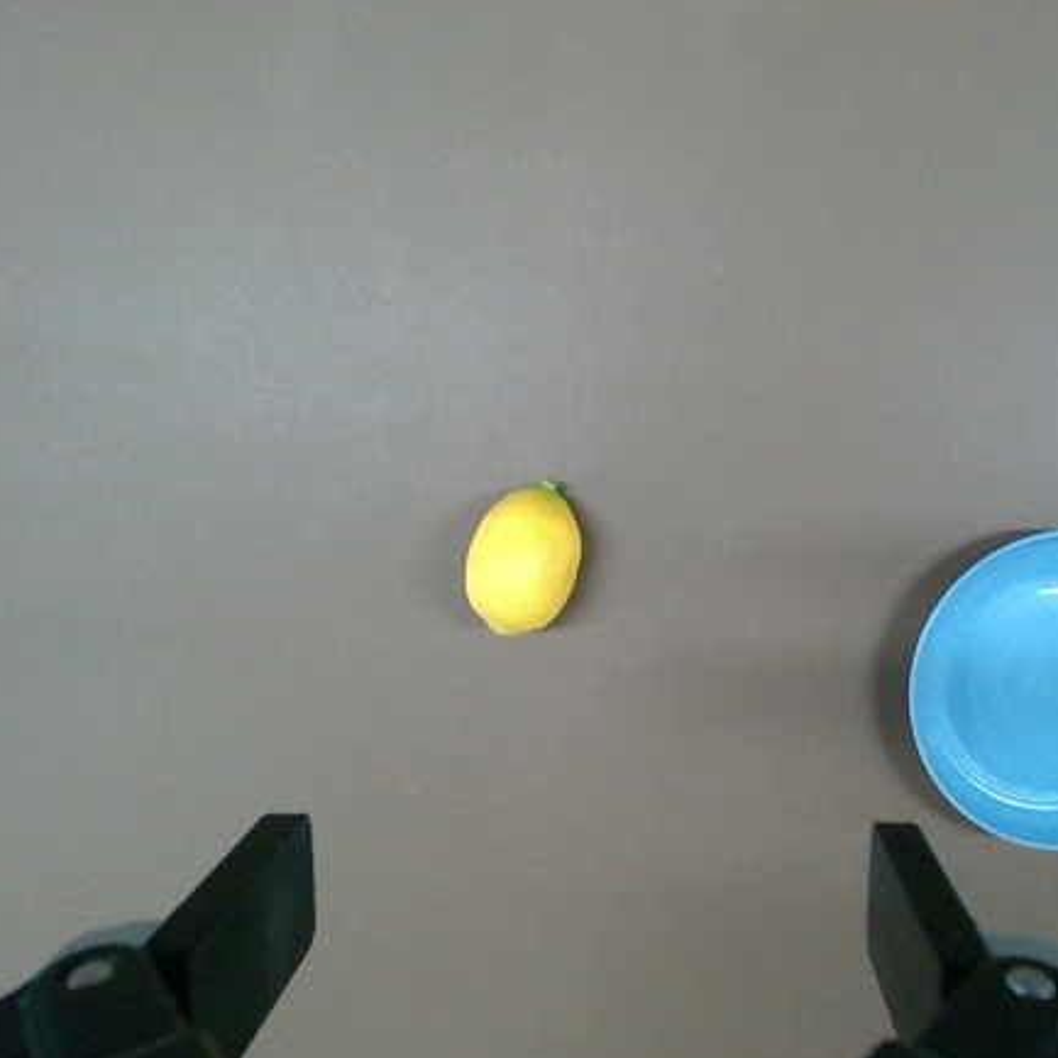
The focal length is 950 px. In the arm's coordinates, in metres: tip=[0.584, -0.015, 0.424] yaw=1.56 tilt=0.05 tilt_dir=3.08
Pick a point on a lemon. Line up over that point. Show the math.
Lemon: at (524, 560)
Where the gripper would land: (636, 582)
Offset right in the image ≈ -0.061 m
Offset up in the image ≈ 0.021 m
Image right, in the arm's axes = (cos(yaw), sin(yaw)) = (cos(1.56), sin(1.56)) = (0.011, 1.000)
Image up, in the arm's axes = (-sin(yaw), cos(yaw)) = (-1.000, 0.011)
Move = offset right · image right + offset up · image up = -0.061 · (0.011, 1.000) + 0.021 · (-1.000, 0.011) = (-0.022, -0.061) m
New position = tip + move = (0.584, -0.015) + (-0.022, -0.061) = (0.562, -0.076) m
Length of the move = √((-0.022)² + (-0.061)²) = 0.065 m
Lined up already (within 0.02 m)? 0.065 ≥ 0.02, so no
